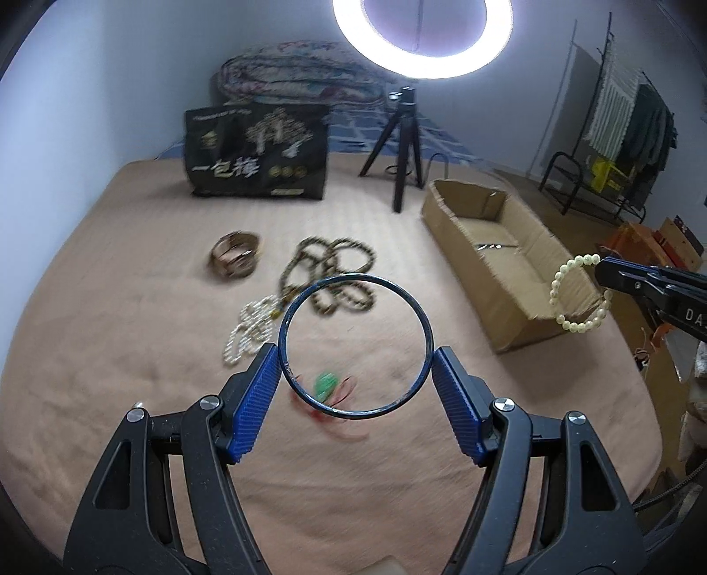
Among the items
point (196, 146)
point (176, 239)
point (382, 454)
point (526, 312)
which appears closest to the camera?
point (382, 454)

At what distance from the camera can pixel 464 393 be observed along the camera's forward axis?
0.262 feet

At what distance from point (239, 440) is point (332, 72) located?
3.885 feet

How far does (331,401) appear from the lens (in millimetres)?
201

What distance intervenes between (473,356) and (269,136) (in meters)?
0.39

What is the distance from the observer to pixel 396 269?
31.7 centimetres

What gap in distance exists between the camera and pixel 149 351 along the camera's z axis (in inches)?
7.78

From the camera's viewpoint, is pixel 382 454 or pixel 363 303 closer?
pixel 382 454

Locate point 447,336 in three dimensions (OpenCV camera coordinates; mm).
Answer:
(94, 58, 258)

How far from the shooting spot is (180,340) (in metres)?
0.21

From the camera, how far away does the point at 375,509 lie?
143 millimetres

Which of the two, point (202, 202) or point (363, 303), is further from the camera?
point (202, 202)

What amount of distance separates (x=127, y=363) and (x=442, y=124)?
1.88m

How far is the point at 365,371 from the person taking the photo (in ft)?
0.73

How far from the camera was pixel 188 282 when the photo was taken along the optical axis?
26.2 centimetres

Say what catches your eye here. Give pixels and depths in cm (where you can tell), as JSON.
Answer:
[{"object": "brown bead necklace", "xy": [333, 261]}, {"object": "pearl strand", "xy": [250, 327]}, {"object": "tripod", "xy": [404, 146], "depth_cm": 38.4}, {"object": "watch", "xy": [234, 257]}, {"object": "black bag", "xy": [256, 155], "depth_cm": 35.9}, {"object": "open cardboard box", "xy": [522, 310], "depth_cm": 20.6}]

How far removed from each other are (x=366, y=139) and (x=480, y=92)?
1.27 m

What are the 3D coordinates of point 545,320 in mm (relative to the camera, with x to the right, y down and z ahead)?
(178, 39, 206)
